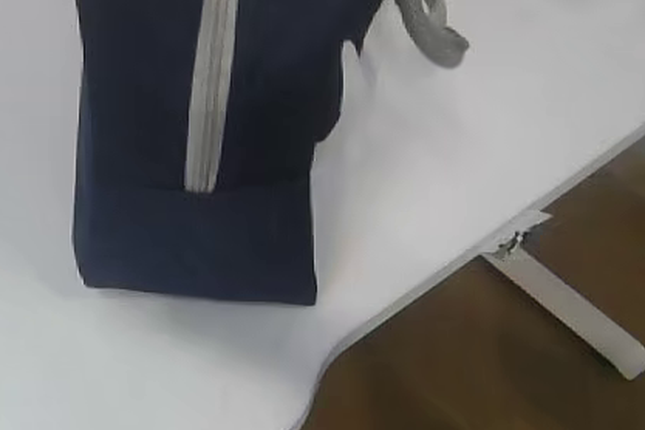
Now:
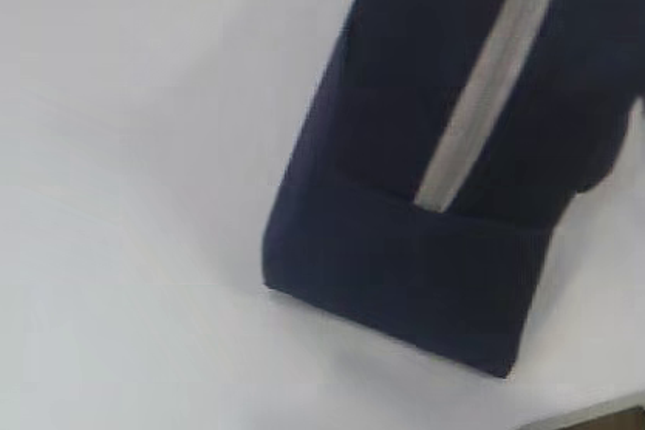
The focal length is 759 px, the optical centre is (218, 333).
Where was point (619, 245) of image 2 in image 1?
[381, 151]
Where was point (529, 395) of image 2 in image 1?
[337, 312]
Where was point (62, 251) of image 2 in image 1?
out of view
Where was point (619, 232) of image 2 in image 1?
[379, 140]
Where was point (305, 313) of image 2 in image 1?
[132, 297]
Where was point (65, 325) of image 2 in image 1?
out of view
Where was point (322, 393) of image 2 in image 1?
[166, 366]
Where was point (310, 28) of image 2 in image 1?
[59, 12]
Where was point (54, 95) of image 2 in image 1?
out of view
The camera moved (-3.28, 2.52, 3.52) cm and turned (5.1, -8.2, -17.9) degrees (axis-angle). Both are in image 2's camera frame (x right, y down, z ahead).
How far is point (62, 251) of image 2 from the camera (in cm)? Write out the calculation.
Match in image 1: out of view, so can't triangulate
Estimated depth: about 45.5 cm
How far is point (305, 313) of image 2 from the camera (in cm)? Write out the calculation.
Match in image 1: (132, 297)
Lens distortion: small
Without the rotation = (132, 297) rotated by (-5.1, 8.2, 17.9) degrees = (244, 356)
Shift in x = 244 - 305 = -61 px
Pixels from centre = 244 - 218 = 26 px
Depth = (focal length * move right - pixels from centre * move ahead) / shift = (759 * (-3.28) - 26 * 3.52) / (-61) = (-2489.52 - 91.52) / (-61) = -2581.04 / (-61) = 42.3 cm
